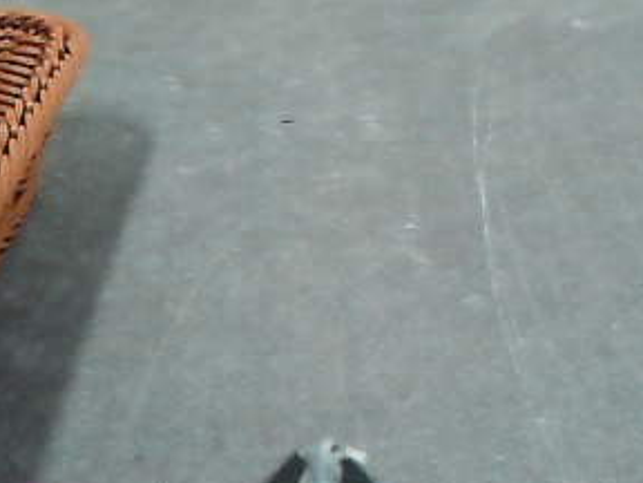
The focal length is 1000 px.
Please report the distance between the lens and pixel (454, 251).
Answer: About 39.7 cm.
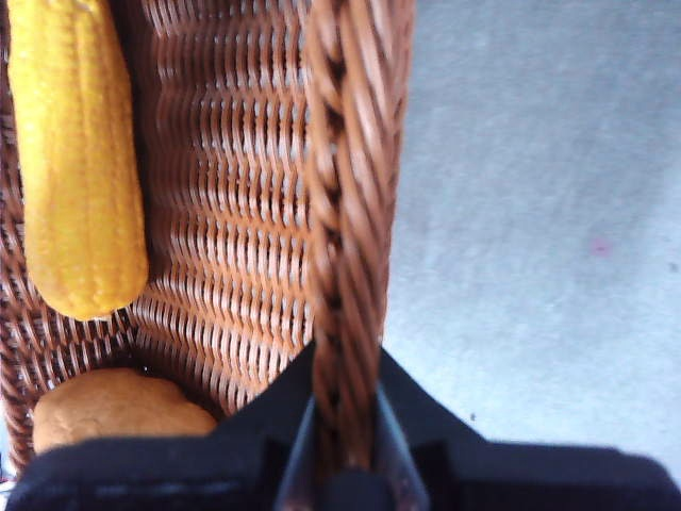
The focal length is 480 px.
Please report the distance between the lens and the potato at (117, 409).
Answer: About 20.1 cm.
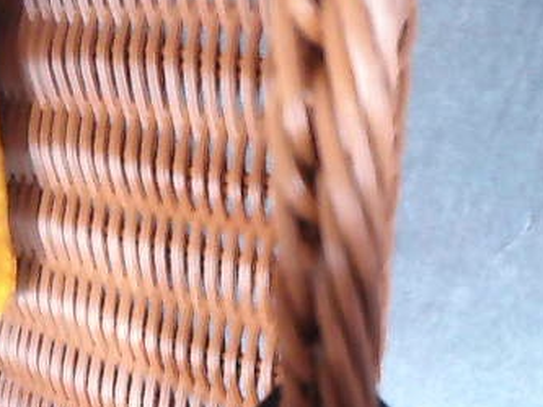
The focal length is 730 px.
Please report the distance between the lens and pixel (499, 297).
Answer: About 29.8 cm.
